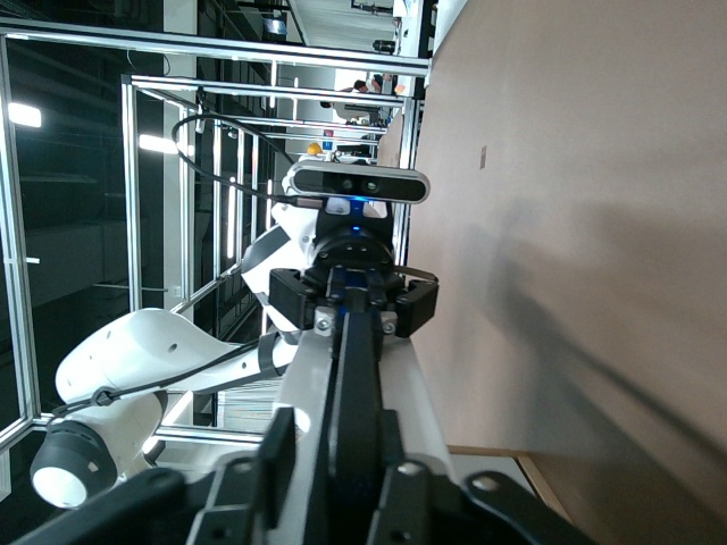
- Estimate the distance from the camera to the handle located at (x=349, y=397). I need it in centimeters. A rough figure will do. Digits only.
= 14
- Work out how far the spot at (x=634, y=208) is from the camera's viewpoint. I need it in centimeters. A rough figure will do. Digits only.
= 26
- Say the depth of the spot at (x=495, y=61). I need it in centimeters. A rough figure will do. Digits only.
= 57
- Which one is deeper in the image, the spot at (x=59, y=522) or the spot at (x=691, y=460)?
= spot at (x=691, y=460)
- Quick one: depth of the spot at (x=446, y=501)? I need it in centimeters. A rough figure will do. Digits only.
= 11
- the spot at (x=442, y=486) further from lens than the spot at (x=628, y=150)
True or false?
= false
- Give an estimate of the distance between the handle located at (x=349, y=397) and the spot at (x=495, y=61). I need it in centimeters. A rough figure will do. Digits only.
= 56
